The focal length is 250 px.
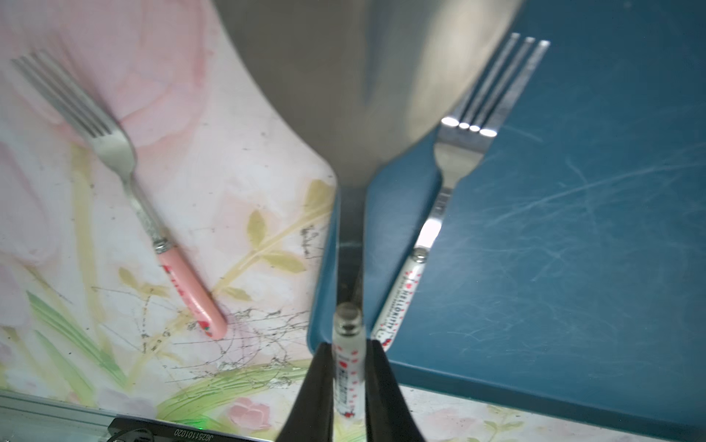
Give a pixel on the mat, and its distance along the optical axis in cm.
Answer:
(229,114), 12.0 cm

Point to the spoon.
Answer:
(350, 214)

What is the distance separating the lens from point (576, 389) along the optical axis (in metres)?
0.198

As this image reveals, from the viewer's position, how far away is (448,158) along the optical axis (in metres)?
0.113

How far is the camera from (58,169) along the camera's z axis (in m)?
0.141

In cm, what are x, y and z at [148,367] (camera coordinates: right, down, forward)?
(-19.4, 13.6, 23.8)

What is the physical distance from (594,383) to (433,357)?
0.417 feet

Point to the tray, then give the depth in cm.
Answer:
[573, 268], 14.1 cm

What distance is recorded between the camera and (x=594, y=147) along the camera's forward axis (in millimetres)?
109

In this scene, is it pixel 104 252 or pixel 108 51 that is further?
pixel 104 252

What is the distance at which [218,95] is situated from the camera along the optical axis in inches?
4.58

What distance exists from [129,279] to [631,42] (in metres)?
0.299

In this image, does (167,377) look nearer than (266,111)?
No

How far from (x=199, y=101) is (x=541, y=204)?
0.173 metres

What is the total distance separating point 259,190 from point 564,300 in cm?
19.4

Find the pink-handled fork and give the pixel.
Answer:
(141, 206)

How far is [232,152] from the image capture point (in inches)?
5.09

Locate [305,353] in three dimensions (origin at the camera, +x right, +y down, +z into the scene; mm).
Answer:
(-38, 108, 210)

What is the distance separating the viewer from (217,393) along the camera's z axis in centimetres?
25.3

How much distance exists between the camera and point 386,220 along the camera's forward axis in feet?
0.450

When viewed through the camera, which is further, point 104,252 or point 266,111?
point 104,252
